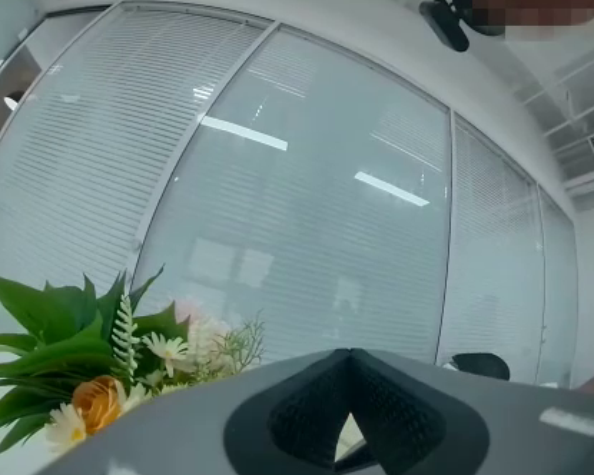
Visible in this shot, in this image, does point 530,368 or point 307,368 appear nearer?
point 307,368

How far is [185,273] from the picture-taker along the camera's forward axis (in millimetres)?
636

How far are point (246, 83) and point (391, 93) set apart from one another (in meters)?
0.679

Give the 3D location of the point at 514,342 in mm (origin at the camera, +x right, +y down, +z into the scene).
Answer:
(1146, 593, 717)

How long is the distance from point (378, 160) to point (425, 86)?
67.4 centimetres

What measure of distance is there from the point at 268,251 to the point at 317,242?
15.6 centimetres

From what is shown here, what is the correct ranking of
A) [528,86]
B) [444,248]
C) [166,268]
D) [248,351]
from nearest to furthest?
[248,351] < [166,268] < [444,248] < [528,86]

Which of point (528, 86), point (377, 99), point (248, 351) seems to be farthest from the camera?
point (528, 86)

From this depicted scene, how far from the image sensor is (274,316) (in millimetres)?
646

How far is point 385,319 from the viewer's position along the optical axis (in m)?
0.677

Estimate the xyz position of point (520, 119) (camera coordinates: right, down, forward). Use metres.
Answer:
(1.978, -1.175, 1.181)

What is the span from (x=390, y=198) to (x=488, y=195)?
2.296 ft

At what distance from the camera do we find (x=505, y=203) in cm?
89.9

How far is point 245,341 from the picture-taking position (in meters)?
0.169

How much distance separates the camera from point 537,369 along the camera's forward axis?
70.6 centimetres

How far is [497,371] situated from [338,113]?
1258 mm

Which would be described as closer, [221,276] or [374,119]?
[221,276]

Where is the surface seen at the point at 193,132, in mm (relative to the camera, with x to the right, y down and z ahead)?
(-364, -353, 707)

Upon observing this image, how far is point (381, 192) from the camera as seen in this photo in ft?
2.534

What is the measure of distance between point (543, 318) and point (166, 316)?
1870 millimetres

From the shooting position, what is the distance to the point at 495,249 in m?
0.813

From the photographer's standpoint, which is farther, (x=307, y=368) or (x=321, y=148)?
(x=321, y=148)

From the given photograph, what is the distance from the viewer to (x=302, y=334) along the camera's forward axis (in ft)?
2.113
